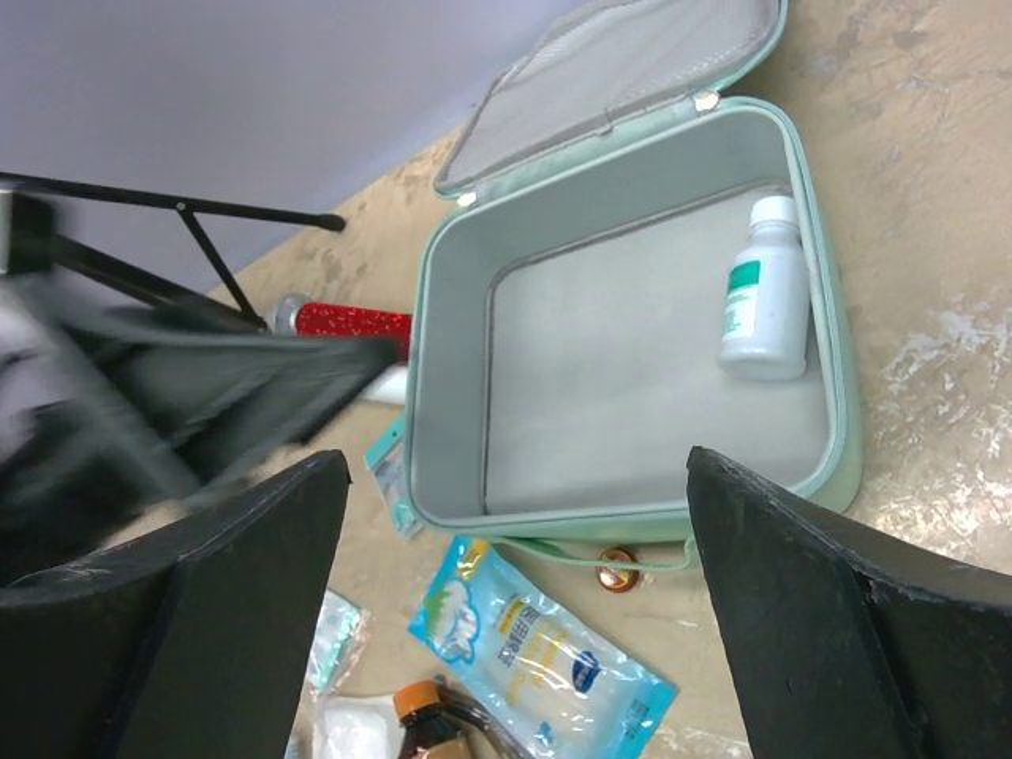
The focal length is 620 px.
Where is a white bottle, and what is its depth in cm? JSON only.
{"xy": [764, 340], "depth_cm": 32.0}
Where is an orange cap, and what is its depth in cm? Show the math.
Location: (416, 696)
Edge pixels: (395, 707), (437, 688)
Size in the image = sqrt((437 - 395)**2 + (707 - 688)**2) = 46 px
True size ~ 2.9 cm
Depth = focal length * true size / size in the image = 620 * 2.9 / 46 = 39.1 cm
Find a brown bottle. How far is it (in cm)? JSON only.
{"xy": [434, 736], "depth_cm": 38.2}
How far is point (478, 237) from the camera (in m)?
0.454
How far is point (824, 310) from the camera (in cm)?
27.7
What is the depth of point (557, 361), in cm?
44.6
